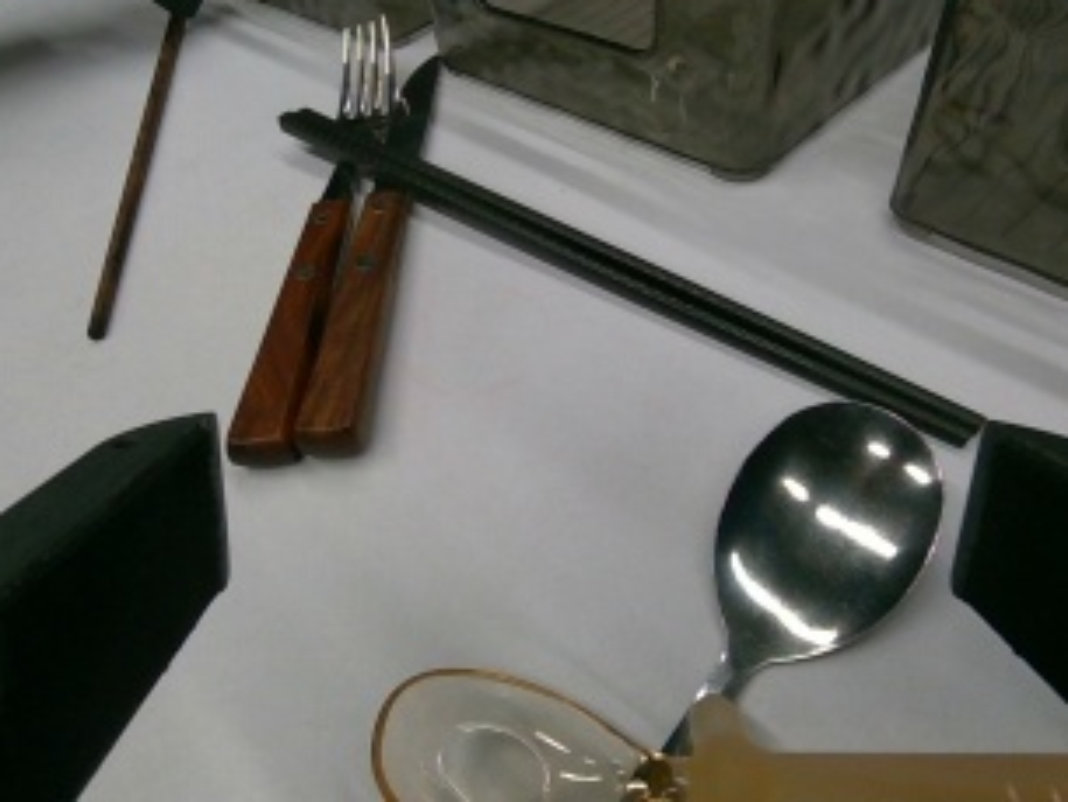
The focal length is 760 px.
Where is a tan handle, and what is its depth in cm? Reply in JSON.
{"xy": [260, 432], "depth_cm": 17.5}
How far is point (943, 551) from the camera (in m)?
0.143
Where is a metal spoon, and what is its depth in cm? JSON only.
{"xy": [828, 527], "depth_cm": 13.8}
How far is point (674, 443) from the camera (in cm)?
16.9
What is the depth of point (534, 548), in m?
0.157
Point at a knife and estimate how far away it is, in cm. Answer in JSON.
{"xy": [334, 425], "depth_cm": 17.2}
